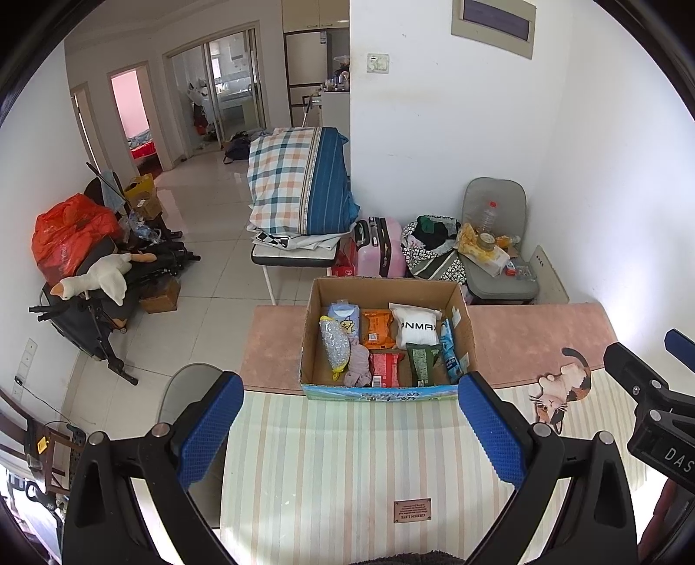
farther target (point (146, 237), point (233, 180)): Point (233, 180)
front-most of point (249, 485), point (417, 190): Point (249, 485)
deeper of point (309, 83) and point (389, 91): Point (309, 83)
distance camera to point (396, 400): 1.7 ft
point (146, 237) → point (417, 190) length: 6.2 ft
